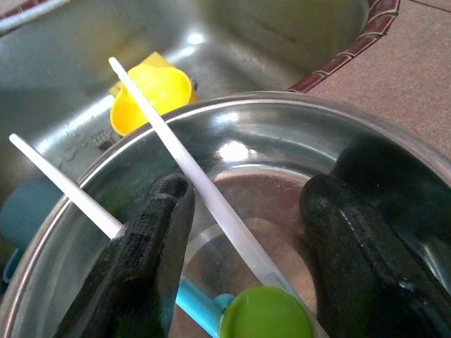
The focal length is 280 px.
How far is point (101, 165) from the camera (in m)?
0.125
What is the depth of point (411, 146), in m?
0.091
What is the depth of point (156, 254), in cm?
6.4
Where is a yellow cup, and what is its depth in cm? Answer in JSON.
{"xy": [166, 86], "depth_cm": 35.1}
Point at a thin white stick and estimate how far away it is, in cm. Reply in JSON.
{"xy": [102, 218], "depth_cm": 11.7}
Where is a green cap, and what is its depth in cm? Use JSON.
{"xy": [263, 311], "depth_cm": 7.7}
